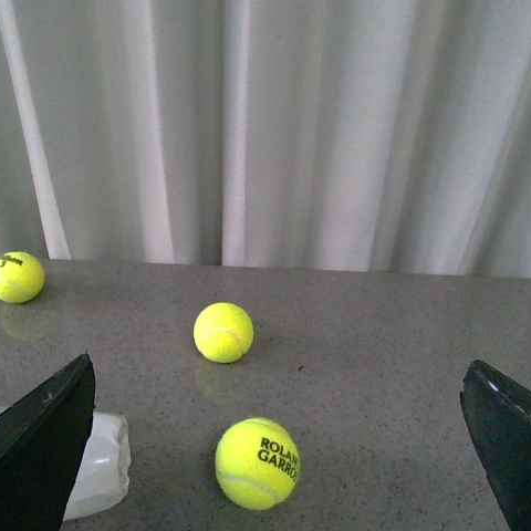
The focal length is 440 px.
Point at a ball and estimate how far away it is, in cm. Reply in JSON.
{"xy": [258, 464], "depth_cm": 33.3}
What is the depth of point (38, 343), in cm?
53.8
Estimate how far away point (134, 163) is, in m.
0.658
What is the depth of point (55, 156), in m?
0.627
